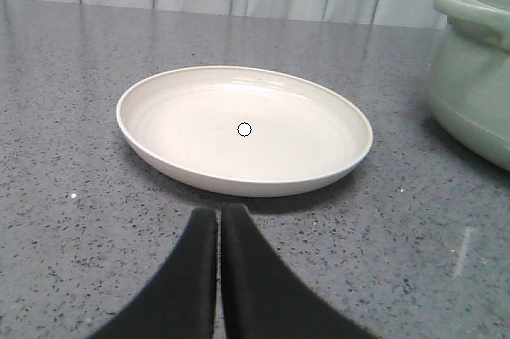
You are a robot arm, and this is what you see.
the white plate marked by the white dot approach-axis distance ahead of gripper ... 238 mm
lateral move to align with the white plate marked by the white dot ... right by 28 mm
